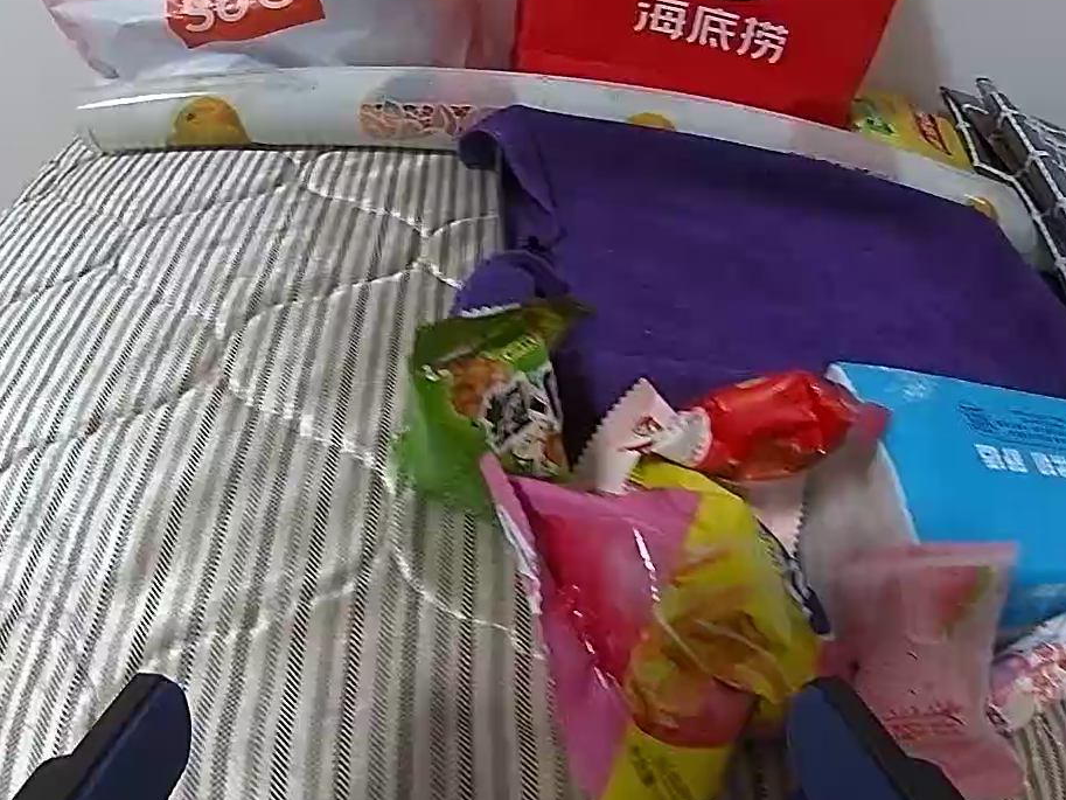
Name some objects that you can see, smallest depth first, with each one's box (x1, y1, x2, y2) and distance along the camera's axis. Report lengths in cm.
green snack bag: [395, 299, 580, 515], 17.0 cm
red snack packet: [649, 370, 858, 482], 17.4 cm

